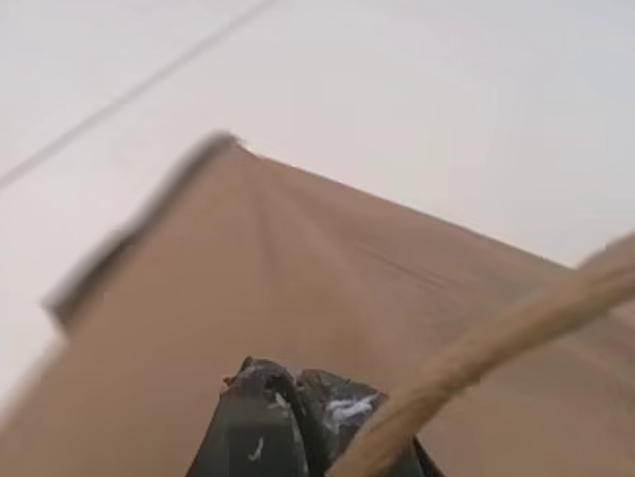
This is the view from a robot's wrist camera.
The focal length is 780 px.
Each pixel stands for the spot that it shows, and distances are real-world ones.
Judging from the image, how far is the point at (510, 340) from the point at (338, 401)? Reply in plain English. Answer: My estimate is 1.9 centimeters.
Could you estimate how far the point at (234, 24) is from the camera? Reply in plain English. Answer: 43.9 centimeters from the camera.
Camera distance of the point at (277, 472)? Reply in plain English. Answer: Estimated at 6.7 centimeters.
Which one's further back, the point at (36, 154) or the point at (510, 340)? Reply in plain English. Answer: It would be the point at (36, 154).
Estimate the camera's range to the point at (338, 401). Reply in plain English. Answer: It's 7.7 centimeters away.
Give me the direct distance from the point at (36, 154) to the point at (277, 472). Reply in plain English. Answer: About 30.0 centimeters apart.
